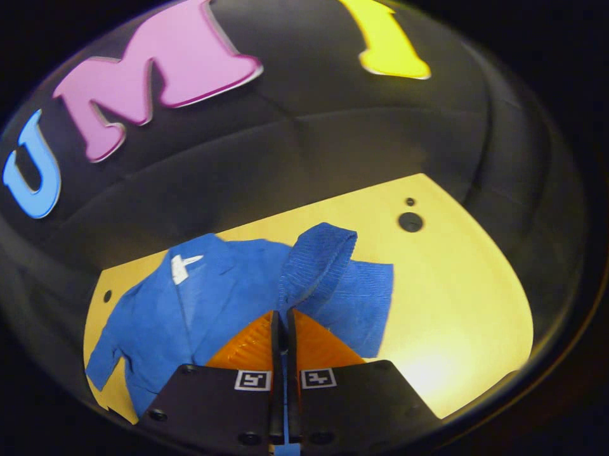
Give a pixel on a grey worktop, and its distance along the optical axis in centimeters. I don't see a grey worktop.
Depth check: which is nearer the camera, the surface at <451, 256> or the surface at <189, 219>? The surface at <451, 256>, it seems.
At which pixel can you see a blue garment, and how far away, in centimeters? <216, 297>, 30.0 cm
